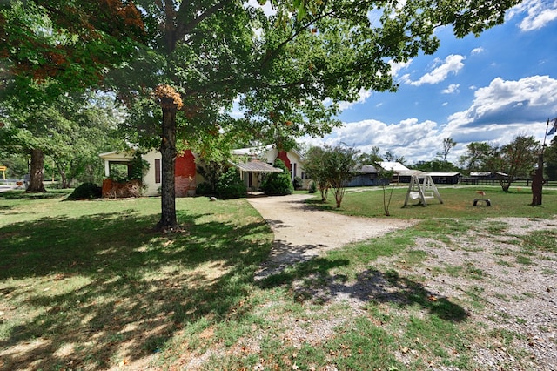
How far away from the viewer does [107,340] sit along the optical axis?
2801 millimetres

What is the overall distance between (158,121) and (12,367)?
7434mm

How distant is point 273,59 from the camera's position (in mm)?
7074

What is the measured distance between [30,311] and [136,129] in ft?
22.3

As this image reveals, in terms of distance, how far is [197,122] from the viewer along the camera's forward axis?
8.09 m

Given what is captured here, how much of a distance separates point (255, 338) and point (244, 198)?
52.0ft

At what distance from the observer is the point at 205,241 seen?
690 centimetres

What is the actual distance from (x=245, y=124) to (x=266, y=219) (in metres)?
4.18

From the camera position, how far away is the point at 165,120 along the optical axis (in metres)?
7.47

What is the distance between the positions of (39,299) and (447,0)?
11.0 metres

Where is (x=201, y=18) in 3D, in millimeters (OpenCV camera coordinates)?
(-2242, -4852, 6645)

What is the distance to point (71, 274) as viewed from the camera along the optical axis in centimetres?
464

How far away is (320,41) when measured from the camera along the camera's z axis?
7871mm

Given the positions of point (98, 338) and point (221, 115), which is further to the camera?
point (221, 115)

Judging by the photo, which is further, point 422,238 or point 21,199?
point 21,199

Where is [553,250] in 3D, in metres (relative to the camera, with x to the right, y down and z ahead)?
(7.09, 1.67, 5.88)

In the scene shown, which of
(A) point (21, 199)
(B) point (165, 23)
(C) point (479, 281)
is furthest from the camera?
(A) point (21, 199)

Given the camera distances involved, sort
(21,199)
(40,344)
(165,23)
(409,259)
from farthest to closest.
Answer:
(21,199) → (165,23) → (409,259) → (40,344)

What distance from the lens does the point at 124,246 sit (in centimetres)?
639

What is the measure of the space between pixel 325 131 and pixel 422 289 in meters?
8.18

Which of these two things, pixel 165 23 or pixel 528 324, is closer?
pixel 528 324

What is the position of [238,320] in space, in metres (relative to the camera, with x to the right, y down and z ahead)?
(-0.54, 1.84, 3.10)

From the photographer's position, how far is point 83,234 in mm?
7434
